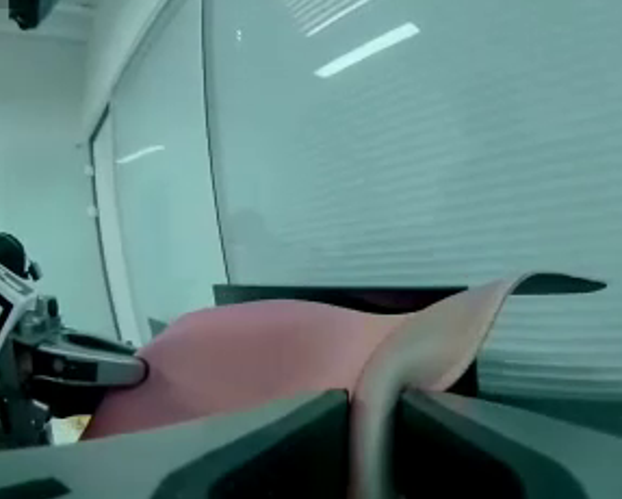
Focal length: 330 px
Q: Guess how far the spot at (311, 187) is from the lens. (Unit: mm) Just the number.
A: 691
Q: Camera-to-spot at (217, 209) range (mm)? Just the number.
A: 977
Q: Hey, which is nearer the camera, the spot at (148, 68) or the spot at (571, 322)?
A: spot at (571, 322)
